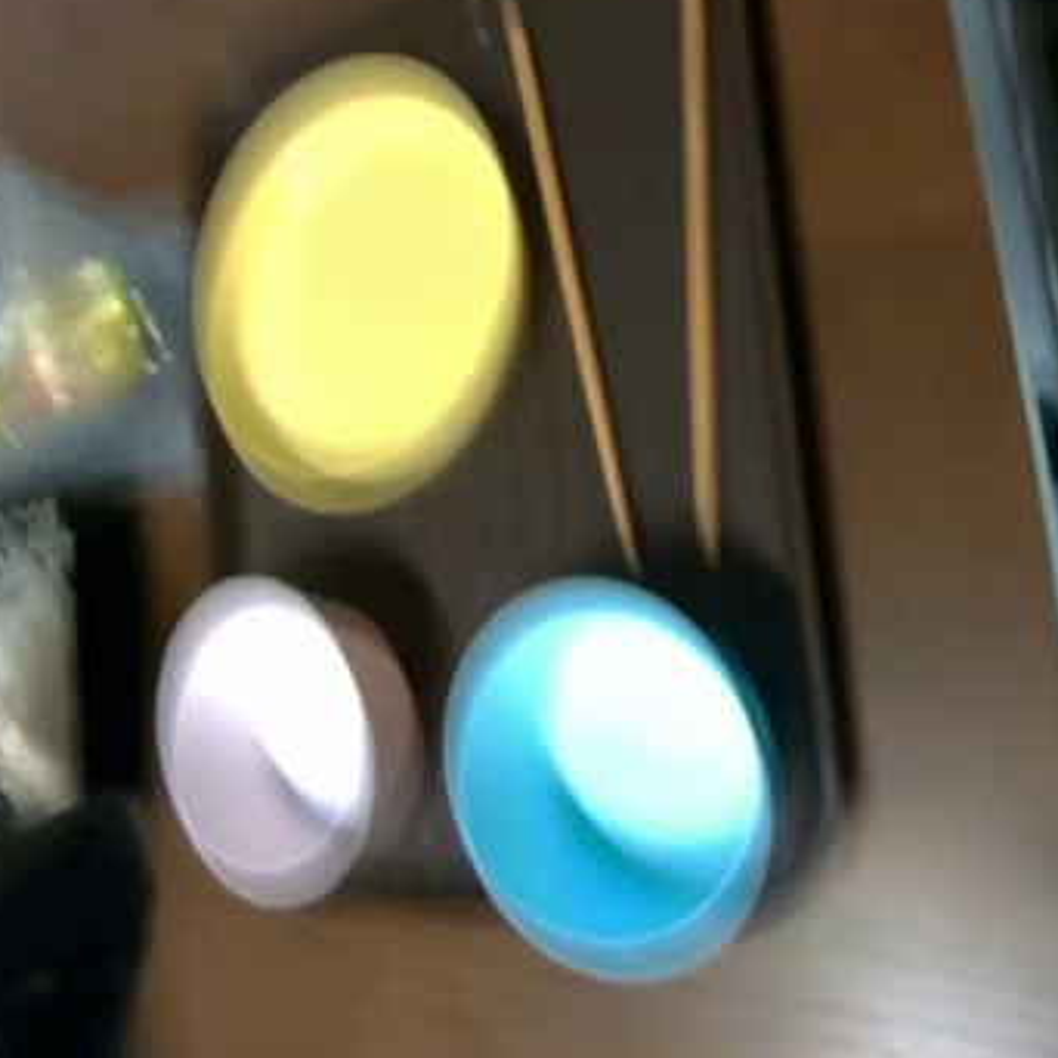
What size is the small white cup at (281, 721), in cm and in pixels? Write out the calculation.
True size ≈ 13.0 cm
Edge pixels: (226, 584), (342, 874)
Size in the image = √((342 - 226)² + (874 - 584)²) = 312 px
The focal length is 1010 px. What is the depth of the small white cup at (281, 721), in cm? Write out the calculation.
Depth = focal length × true size / size in the image = 1010 × 13.0 / 312 = 42.1 cm
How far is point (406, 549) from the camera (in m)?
0.44
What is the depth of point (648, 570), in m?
0.38
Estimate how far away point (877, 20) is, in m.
0.35
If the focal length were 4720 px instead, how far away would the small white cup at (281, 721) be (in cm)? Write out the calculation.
Depth = focal length × true size / size in the image = 4720 × 13.0 / 312 = 196.7 cm
